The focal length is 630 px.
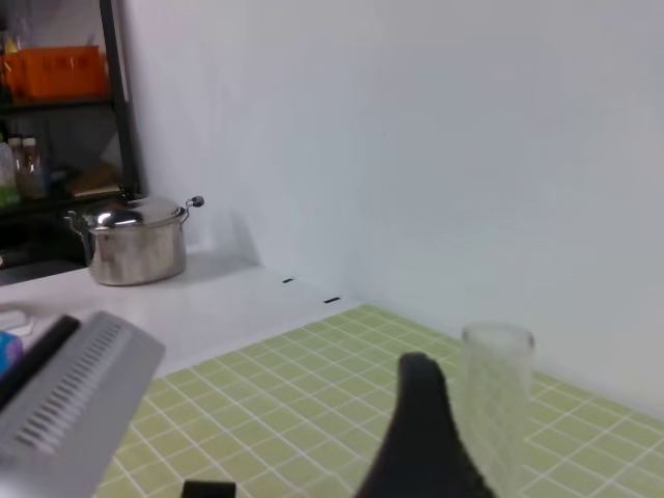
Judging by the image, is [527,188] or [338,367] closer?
[527,188]

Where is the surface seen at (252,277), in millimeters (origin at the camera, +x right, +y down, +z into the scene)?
(-139, 22, 1282)

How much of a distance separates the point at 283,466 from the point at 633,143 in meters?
0.499

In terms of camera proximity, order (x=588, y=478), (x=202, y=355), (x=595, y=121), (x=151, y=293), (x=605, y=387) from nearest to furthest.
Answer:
(x=588, y=478) → (x=595, y=121) → (x=605, y=387) → (x=202, y=355) → (x=151, y=293)

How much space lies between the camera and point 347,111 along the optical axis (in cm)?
102.9

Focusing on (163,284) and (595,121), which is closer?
(595,121)

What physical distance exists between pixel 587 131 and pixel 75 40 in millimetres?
1720

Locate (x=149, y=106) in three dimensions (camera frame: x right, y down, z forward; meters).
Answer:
(-0.442, -0.414, 1.641)

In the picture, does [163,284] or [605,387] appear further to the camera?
[163,284]

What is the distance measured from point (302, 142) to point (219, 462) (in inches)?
25.53

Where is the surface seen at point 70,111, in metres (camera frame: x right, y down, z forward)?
(-0.738, -0.456, 1.870)

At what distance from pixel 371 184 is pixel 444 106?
195 millimetres

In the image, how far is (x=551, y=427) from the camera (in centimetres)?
70.5

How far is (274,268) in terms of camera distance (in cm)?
131.8

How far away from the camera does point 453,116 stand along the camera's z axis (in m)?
0.855

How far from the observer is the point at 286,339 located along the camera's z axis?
0.962 metres

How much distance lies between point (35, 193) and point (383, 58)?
4.032 ft

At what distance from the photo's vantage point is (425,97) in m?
0.888

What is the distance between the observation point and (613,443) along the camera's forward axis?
674 mm

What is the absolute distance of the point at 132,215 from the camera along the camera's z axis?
128.0cm

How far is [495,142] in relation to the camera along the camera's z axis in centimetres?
81.1

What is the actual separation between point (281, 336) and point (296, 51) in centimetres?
50.1

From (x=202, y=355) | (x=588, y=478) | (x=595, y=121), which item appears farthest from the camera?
(x=202, y=355)
